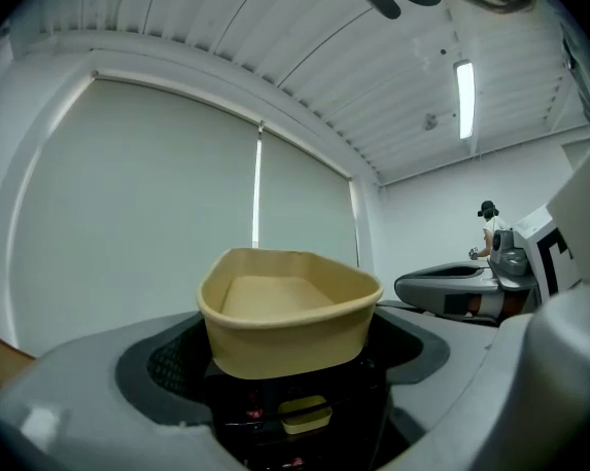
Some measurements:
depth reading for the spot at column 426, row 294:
0.114 m
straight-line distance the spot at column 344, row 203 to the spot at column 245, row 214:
1.618 m
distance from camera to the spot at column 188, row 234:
0.859 m
